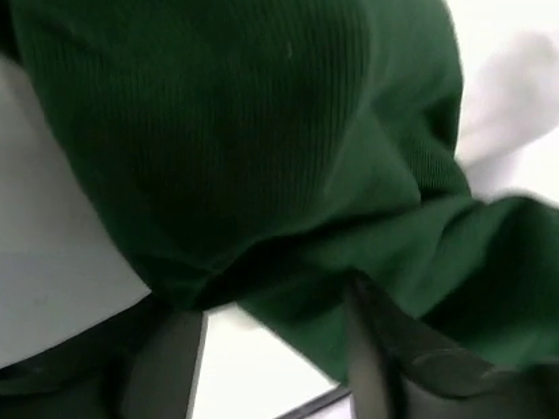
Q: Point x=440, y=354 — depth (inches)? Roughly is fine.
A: Close to 3 inches.
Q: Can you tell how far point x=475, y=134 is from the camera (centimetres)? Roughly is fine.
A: 20 centimetres or so.
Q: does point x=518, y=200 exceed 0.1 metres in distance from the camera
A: Yes.
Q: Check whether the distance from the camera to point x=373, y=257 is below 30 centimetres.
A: Yes.
